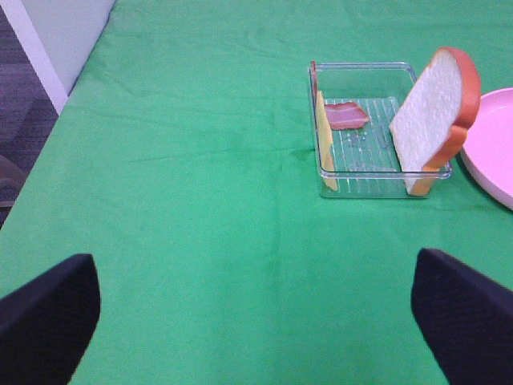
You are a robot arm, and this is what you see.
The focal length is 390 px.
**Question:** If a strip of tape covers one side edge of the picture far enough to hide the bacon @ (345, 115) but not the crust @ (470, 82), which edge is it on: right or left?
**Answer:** left

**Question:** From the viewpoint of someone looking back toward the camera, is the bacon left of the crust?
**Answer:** no

